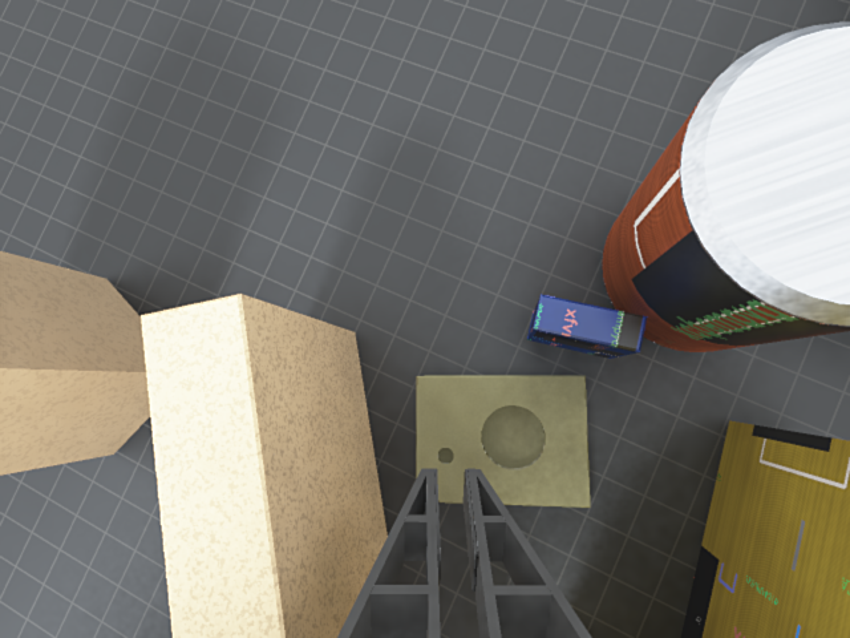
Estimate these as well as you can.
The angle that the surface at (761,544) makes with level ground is 90 deg.
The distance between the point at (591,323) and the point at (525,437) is 68 mm.
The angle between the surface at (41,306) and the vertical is 0 deg.
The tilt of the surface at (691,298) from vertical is 0 deg.
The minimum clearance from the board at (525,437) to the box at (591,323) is 10 mm.
